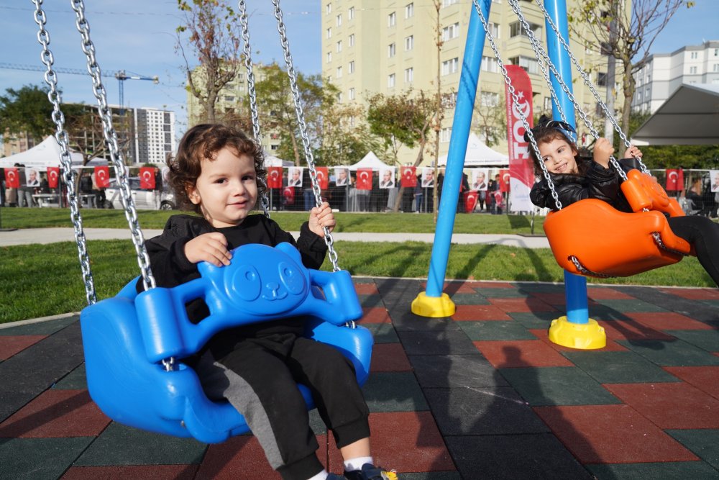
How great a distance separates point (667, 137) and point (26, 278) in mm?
15063

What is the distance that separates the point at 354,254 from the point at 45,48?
579 cm

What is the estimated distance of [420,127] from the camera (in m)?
27.2

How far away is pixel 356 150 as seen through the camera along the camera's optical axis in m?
31.8

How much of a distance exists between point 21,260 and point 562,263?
6.50 m

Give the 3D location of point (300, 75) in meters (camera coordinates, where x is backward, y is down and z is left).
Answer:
(-29.70, -9.27, 3.34)

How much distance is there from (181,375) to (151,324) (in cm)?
16

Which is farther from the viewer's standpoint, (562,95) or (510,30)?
(510,30)

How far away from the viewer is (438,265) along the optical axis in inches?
171

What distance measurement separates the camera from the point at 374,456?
7.23 ft

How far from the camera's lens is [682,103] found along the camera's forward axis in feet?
41.8

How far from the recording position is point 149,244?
1924mm

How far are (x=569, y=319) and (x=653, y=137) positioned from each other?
42.5ft

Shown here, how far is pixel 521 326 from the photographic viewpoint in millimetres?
4188

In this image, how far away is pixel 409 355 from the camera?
11.2 ft

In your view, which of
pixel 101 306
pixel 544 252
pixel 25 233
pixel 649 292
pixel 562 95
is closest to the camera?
pixel 101 306

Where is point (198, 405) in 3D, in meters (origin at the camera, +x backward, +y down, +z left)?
(-1.40, 0.44, 0.43)

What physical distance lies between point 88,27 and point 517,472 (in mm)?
2149

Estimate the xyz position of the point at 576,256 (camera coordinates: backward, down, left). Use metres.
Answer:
(-2.46, 0.08, -1.01)

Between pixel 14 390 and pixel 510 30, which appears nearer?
pixel 14 390

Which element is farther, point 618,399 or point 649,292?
point 649,292

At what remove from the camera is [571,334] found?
3658 millimetres

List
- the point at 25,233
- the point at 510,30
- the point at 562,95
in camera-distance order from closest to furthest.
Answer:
the point at 562,95 → the point at 25,233 → the point at 510,30
